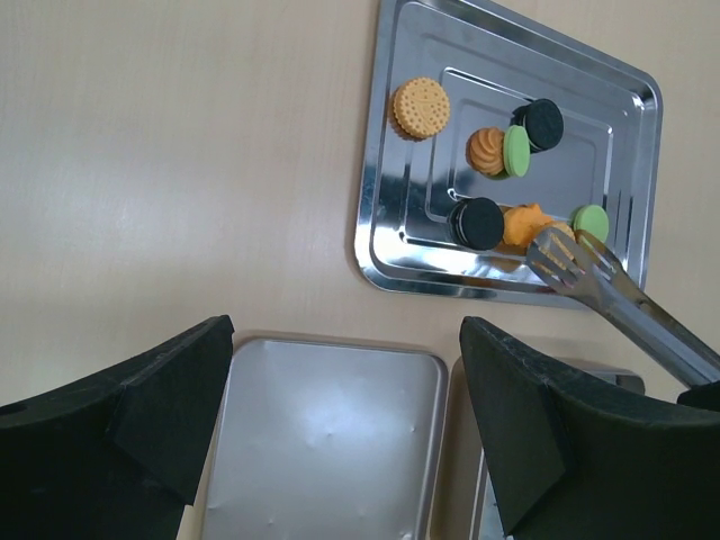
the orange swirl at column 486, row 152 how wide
3.1 centimeters

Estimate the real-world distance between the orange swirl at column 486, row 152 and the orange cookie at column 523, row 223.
7.3 centimeters

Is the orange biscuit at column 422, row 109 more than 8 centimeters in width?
no

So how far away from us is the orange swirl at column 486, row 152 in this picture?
38.1 centimeters

